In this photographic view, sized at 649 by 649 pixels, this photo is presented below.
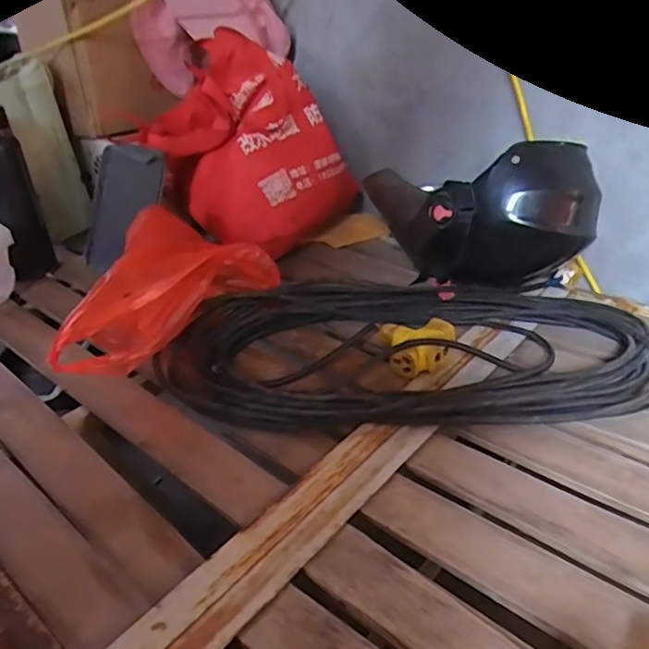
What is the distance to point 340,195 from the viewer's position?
960 millimetres

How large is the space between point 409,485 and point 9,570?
0.349 metres

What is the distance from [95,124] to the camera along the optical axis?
37.96 inches

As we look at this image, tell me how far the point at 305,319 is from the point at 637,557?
457mm

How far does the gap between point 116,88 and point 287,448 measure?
0.744 meters

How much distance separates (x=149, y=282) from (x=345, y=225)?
483 millimetres

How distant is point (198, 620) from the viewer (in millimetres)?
420

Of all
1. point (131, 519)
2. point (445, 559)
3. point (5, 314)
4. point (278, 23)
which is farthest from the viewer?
point (278, 23)

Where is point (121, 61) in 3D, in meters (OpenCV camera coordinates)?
(-0.353, -0.457, 0.974)

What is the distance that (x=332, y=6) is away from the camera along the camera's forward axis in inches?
40.07

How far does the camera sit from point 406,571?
1.458 feet

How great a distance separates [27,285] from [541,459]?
2.511 feet

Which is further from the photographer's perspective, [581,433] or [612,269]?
[612,269]

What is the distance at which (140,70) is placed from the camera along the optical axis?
3.286 feet

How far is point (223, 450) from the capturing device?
1.856 ft

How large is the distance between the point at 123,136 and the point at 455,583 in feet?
3.068

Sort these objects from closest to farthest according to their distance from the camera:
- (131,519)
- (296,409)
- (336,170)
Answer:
(131,519) < (296,409) < (336,170)

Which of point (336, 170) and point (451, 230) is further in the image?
point (336, 170)

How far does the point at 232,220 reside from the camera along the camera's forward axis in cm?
84.8

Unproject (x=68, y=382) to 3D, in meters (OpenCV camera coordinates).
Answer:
(-0.271, 0.061, 0.594)

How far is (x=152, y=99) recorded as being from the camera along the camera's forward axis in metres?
1.028

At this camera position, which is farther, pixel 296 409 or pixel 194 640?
pixel 296 409

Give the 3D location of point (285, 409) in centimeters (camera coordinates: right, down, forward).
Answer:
(-4.2, 9.1, 60.1)
